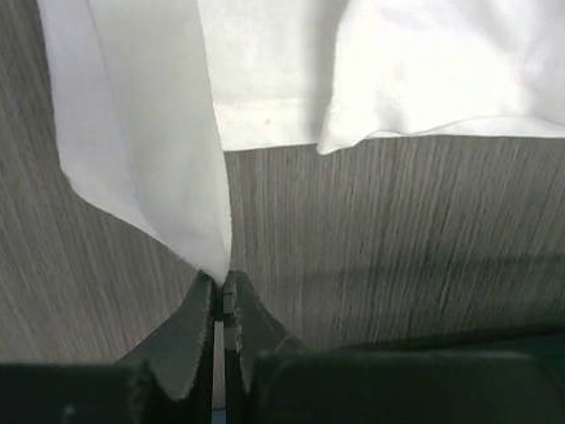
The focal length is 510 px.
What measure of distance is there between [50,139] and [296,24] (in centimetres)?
11.1

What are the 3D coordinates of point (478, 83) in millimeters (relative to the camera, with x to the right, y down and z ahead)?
(77, -51, 210)

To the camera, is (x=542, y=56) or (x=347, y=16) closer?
(x=347, y=16)

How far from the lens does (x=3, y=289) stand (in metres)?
0.250

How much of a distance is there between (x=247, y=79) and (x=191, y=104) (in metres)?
0.089

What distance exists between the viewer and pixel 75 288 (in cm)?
25.7

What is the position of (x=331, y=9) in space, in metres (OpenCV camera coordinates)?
(0.018, -0.075, 0.192)

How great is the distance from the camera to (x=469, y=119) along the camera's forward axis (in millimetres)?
215

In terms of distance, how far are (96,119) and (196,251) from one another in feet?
0.194

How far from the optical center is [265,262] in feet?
0.867

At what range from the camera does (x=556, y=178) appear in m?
0.257

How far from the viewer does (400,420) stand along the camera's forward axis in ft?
0.108

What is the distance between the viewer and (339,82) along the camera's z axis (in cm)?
19.2

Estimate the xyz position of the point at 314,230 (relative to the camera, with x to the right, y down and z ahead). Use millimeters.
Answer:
(16, 9, 256)

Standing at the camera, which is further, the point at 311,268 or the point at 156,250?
the point at 311,268

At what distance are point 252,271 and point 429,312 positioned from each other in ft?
0.369

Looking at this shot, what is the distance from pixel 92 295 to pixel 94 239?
0.039m

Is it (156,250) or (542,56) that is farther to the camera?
(156,250)

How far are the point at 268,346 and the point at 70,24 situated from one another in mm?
115

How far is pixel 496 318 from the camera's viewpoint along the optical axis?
317 millimetres

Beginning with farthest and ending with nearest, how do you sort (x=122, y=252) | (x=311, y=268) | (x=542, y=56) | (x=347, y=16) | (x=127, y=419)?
(x=311, y=268) → (x=122, y=252) → (x=542, y=56) → (x=347, y=16) → (x=127, y=419)

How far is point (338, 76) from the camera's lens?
0.190 meters

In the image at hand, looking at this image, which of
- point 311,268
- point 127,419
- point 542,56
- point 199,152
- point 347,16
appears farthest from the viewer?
point 311,268
